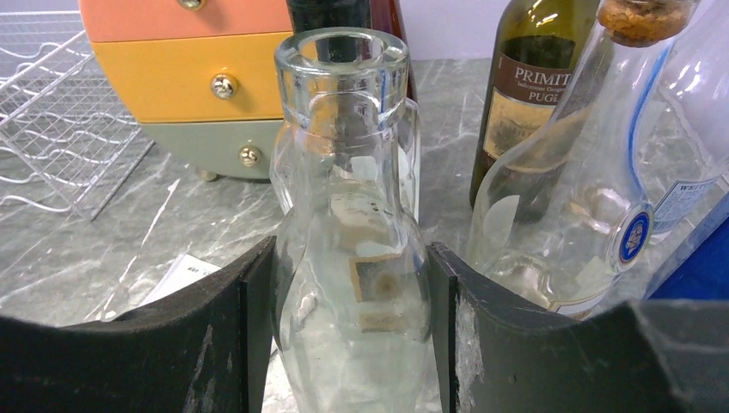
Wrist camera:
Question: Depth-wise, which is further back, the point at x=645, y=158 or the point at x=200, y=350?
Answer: point at x=645, y=158

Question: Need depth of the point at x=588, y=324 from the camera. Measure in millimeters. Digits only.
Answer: 42

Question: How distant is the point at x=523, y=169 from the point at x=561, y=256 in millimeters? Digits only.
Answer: 50

